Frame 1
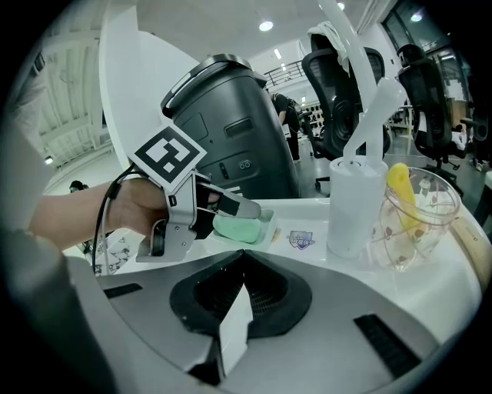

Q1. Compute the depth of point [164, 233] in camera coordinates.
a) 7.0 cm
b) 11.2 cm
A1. b

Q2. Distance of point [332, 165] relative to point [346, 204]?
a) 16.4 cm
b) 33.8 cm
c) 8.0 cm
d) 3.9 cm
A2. d

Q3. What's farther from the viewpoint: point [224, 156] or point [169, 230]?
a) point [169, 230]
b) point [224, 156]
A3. b

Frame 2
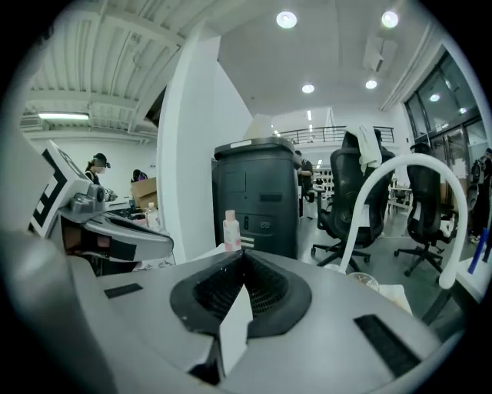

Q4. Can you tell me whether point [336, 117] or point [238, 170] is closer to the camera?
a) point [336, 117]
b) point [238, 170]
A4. b

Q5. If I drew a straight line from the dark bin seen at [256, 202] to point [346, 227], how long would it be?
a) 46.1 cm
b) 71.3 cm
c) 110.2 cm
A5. b

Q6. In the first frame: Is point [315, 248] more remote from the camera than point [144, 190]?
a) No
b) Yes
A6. b

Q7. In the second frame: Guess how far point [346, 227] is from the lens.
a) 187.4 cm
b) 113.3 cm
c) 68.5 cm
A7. c

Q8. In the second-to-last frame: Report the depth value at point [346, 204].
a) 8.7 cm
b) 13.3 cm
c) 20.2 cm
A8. a

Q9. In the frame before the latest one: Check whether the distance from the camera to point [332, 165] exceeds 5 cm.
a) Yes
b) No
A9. a

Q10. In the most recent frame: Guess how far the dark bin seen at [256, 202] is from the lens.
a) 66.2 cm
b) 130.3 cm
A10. a

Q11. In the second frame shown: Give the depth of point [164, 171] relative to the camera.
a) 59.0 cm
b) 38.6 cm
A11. a

